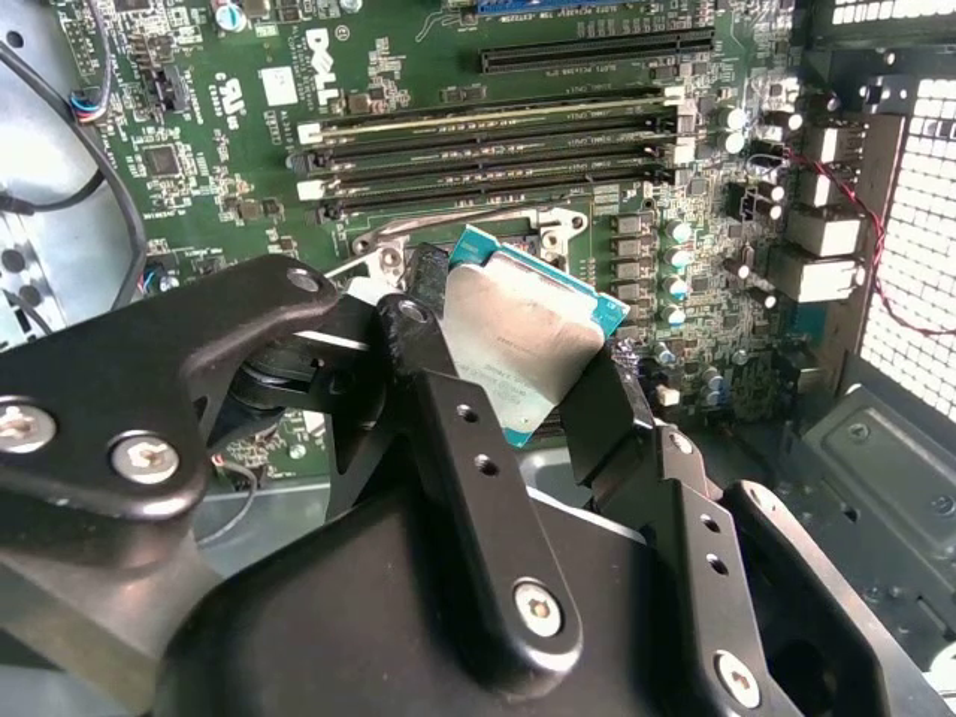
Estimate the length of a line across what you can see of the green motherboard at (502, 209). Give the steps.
True size: about 25.1 cm
Edge pixels: (141, 209), (725, 209)
Size in pixels = 725 - 141 = 584 px
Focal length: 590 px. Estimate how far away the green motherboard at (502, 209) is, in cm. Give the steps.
Distance from the camera = focal length * true size / size in pixels = 590 * 25.1 / 584 = 25.4 cm
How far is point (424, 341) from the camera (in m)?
0.11
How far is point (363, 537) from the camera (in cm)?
7.1
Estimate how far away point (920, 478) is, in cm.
21.0
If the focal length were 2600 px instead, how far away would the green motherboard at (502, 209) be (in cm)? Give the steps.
Distance from the camera = focal length * true size / size in pixels = 2600 * 25.1 / 584 = 111.7 cm
